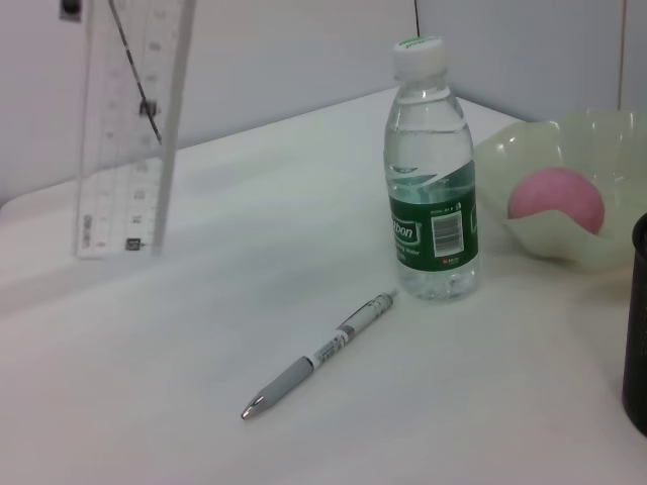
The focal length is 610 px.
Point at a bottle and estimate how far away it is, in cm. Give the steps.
Pixel: (430, 182)
Endpoints: (419, 37), (438, 299)
Apparent span = √((438 − 419)² + (299 − 37)²) = 263 px
True span ≈ 18.1 cm
Distance from the camera = focal length × true span / apparent span = 610 × 18.1 / 263 = 42.0 cm
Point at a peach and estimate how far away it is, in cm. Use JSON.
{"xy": [556, 200], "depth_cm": 44.1}
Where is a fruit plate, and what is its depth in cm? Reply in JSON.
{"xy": [596, 136], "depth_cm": 54.6}
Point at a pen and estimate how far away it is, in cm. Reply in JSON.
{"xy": [318, 354], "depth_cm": 40.4}
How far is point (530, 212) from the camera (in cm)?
45.1
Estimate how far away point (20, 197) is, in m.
0.787
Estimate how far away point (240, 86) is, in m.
0.846
